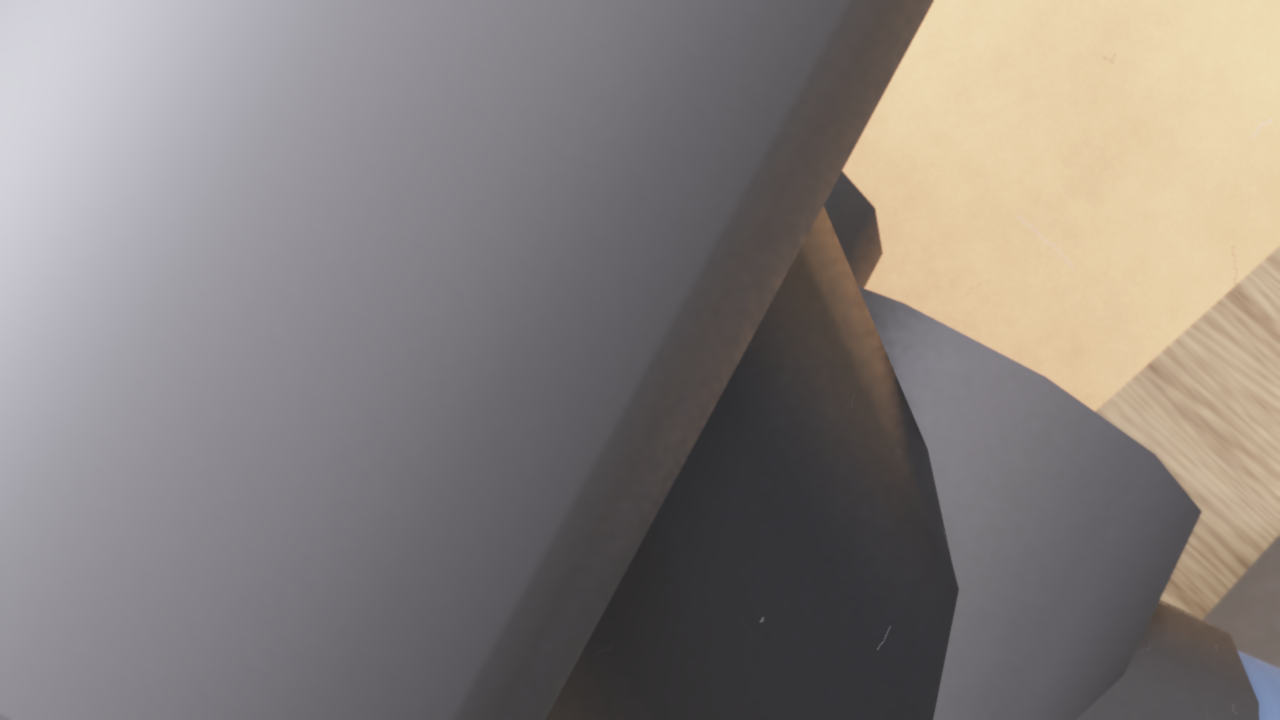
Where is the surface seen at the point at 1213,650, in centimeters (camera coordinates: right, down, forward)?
(9.8, 4.9, 27.8)

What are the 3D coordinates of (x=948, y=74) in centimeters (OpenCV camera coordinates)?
(8.5, -7.9, 44.8)

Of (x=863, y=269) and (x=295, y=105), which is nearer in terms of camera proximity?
(x=295, y=105)

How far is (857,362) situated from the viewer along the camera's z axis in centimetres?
19.1

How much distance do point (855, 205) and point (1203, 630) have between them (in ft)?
0.314

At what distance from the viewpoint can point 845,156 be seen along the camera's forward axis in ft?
0.502

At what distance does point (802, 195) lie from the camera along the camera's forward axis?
0.478 feet

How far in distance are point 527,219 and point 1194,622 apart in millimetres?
205

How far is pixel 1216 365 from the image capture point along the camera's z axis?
1357 mm

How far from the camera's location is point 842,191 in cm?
29.0

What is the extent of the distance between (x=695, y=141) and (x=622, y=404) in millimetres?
21

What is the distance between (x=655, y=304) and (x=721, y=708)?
87 millimetres

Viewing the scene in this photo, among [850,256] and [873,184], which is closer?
[850,256]

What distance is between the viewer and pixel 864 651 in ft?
0.692

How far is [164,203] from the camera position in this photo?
0.338 feet

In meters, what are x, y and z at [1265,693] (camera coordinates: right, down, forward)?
(0.107, 0.057, 0.279)

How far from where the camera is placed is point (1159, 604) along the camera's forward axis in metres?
0.283

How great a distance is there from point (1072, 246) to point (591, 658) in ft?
0.959

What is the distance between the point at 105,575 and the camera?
103 millimetres

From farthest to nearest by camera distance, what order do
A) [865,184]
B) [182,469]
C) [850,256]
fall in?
[865,184]
[850,256]
[182,469]

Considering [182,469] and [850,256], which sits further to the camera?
[850,256]

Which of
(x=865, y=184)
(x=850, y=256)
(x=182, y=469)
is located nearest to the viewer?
(x=182, y=469)
